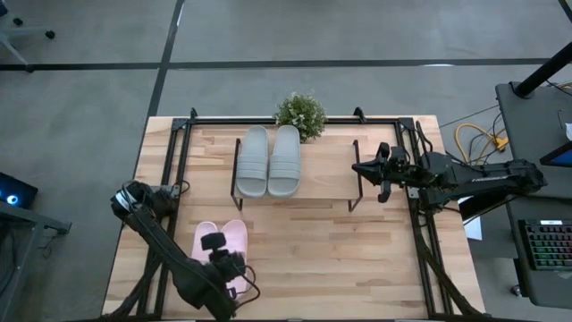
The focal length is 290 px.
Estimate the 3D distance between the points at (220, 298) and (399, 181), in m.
0.530
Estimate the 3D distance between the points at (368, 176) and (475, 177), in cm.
26.8
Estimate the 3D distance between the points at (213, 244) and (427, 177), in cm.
58.2
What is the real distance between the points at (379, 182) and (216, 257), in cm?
48.3
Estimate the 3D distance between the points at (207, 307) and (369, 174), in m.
0.519
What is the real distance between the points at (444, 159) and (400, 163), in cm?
10.0
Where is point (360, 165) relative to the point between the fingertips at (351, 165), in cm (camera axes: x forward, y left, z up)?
-0.6, -2.3, 0.3
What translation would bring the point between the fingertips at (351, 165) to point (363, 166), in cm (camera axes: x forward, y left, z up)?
-1.5, -2.8, -0.2
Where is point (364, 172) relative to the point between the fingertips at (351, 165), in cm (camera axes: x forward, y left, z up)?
-1.3, -3.1, -1.7
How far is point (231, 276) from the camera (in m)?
0.734
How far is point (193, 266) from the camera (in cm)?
60.4
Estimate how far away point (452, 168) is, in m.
0.746
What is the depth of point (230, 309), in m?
0.651
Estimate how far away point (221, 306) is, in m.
0.639
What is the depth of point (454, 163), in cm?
75.3
